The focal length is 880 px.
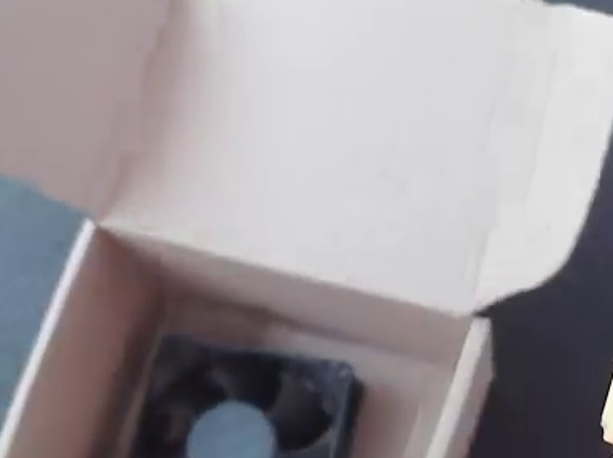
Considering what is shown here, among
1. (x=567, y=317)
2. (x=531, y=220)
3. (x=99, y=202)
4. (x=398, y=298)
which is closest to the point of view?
(x=531, y=220)

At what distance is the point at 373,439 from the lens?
38.8 centimetres

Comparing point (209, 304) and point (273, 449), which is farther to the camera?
point (209, 304)

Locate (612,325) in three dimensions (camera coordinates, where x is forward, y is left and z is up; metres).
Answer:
(0.387, -0.144, -0.045)

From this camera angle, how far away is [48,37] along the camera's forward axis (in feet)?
1.078

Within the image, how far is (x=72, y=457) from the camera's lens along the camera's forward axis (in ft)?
1.246

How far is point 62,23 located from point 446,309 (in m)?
0.186

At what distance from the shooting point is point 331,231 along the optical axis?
33.1cm

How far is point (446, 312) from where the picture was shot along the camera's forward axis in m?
0.313

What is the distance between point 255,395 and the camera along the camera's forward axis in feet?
1.281

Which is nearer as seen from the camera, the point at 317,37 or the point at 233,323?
the point at 317,37

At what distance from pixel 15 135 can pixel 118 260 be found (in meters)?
0.084

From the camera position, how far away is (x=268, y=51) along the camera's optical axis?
1.157 feet

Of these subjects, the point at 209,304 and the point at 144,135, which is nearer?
the point at 144,135

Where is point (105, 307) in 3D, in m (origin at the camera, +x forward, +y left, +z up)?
(0.385, 0.090, -0.035)

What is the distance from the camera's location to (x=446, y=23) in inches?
13.20

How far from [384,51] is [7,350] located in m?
0.265

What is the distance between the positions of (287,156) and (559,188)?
4.93 inches

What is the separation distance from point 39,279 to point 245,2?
0.674 ft

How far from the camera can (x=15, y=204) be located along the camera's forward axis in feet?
1.618

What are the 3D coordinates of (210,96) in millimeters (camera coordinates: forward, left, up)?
(355, 39, 54)

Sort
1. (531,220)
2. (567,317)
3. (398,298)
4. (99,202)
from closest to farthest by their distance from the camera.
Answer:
(531,220) < (398,298) < (99,202) < (567,317)

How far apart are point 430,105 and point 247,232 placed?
8.6cm
